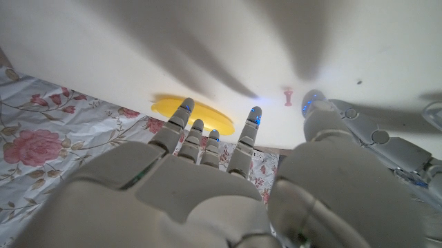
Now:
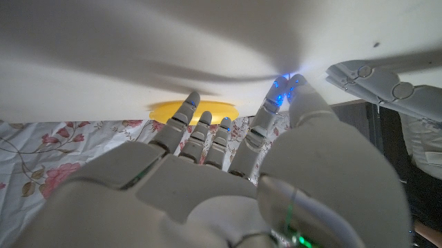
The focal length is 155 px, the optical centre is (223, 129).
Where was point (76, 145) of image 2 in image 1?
[63, 115]
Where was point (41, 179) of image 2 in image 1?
[10, 137]
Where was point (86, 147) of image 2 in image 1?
[73, 120]
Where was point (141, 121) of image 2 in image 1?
[138, 115]
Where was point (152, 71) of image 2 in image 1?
[174, 51]
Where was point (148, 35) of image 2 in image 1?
[187, 9]
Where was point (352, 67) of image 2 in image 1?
[341, 107]
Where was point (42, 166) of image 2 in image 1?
[18, 124]
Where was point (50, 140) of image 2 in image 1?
[38, 101]
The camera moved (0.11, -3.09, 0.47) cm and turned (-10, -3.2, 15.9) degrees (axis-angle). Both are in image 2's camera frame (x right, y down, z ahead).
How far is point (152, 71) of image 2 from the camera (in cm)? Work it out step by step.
In image 1: (174, 51)
Lens distortion: small, but non-square pixels can throw off triangulation
Depth ≈ 12.1 cm
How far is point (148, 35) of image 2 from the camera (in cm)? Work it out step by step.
In image 1: (187, 9)
Lens distortion: small, but non-square pixels can throw off triangulation
Depth ≈ 7.9 cm
